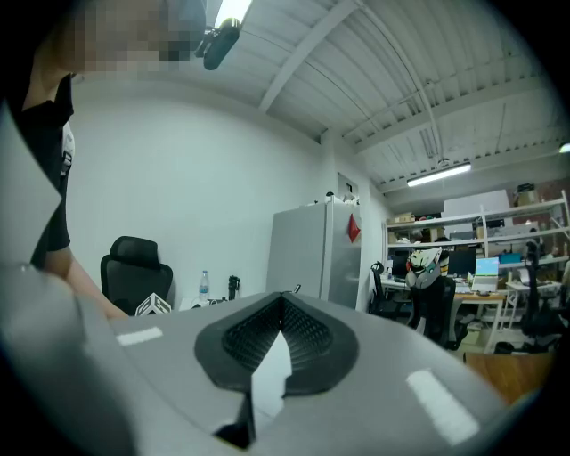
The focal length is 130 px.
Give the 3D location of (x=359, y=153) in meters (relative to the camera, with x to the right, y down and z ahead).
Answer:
(1.156, -1.114, 1.755)

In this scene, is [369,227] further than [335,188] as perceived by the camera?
Yes

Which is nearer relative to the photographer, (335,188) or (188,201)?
(188,201)

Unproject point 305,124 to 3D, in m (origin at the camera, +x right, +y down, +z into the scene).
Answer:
(0.293, -1.423, 1.598)

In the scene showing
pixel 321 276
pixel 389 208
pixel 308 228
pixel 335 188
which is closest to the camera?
pixel 321 276

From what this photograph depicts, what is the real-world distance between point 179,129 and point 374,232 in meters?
3.11

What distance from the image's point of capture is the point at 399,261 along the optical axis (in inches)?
78.78

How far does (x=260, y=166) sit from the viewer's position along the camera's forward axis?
120.0 cm

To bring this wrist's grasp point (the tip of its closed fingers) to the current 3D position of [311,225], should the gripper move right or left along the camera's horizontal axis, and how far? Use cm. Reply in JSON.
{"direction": "right", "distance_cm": 17.0}

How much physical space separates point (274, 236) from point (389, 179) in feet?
10.14

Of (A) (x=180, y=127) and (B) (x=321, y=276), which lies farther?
(A) (x=180, y=127)

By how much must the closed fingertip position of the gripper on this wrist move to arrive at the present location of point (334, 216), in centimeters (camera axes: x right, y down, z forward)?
(27.9, -10.3, 59.1)

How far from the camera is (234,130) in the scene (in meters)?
1.09

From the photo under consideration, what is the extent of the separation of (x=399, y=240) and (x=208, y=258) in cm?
324.5

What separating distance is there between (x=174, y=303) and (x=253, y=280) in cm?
64.2

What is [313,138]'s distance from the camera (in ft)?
5.68

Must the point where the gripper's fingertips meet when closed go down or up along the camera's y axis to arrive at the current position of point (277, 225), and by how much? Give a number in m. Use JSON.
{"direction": "up", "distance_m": 0.055}

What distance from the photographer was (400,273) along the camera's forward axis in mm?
1921

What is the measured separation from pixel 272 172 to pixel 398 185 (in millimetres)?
2921

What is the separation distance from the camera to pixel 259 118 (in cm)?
124.3

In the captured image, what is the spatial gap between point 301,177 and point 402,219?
7.530ft

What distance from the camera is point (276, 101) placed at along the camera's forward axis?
4.215ft

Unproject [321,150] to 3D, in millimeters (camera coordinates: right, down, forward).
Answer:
(520, -1032, 1665)

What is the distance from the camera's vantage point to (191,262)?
837mm

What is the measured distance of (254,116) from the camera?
3.977ft

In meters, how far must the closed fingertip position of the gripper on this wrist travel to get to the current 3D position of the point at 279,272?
0.87

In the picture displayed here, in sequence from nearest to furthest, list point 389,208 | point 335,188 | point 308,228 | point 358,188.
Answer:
point 308,228 → point 335,188 → point 358,188 → point 389,208
